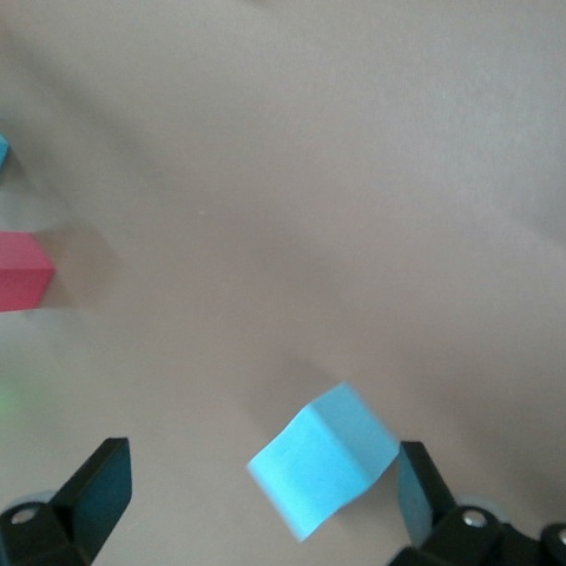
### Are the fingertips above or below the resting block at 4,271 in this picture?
Below.

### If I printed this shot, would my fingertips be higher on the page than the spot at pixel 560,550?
Yes.

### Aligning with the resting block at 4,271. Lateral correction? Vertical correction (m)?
Left by 0.268 m, up by 0.041 m.

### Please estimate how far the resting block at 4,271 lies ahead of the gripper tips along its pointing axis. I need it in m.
0.277 m.

